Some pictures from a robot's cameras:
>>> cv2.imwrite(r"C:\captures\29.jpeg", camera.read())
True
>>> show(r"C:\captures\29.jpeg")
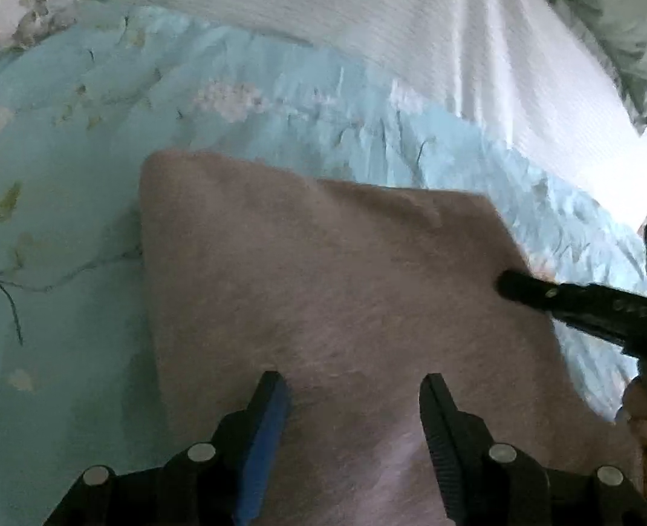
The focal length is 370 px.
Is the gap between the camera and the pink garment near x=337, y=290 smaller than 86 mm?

no

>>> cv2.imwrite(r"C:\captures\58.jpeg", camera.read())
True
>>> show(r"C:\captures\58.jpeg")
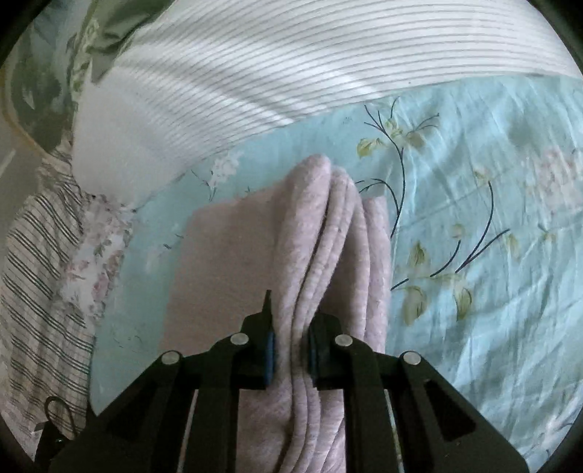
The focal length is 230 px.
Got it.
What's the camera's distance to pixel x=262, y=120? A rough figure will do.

approx. 276 mm

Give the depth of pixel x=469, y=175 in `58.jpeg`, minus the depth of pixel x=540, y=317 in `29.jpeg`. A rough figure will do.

-83 mm

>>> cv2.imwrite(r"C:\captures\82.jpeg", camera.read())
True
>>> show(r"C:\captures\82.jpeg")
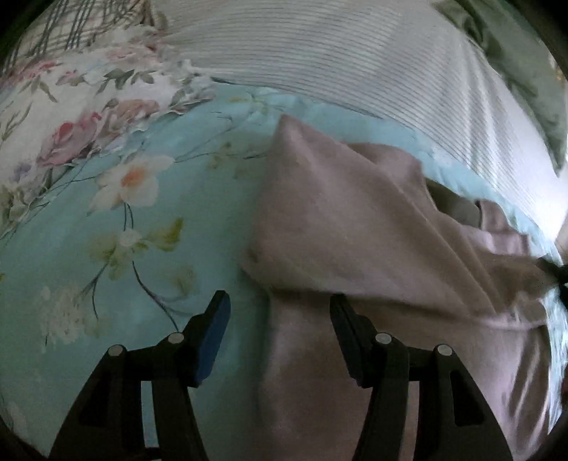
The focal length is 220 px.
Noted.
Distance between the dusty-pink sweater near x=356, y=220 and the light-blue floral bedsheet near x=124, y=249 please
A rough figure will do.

approx. 177 mm

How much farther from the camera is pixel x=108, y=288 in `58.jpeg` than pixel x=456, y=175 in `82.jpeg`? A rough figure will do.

206 mm

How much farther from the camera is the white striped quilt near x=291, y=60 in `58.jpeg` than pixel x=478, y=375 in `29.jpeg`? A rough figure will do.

43 mm

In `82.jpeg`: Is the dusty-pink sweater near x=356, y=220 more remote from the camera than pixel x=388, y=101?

no

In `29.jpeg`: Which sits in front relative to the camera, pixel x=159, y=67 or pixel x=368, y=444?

pixel x=368, y=444

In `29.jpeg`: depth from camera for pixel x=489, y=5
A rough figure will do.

approx. 397 mm

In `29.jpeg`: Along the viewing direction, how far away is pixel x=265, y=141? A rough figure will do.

approx. 289 mm

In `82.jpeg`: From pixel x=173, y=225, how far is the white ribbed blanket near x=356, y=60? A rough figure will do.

approx. 367 mm

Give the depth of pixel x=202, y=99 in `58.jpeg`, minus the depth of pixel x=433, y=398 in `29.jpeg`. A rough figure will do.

160 mm

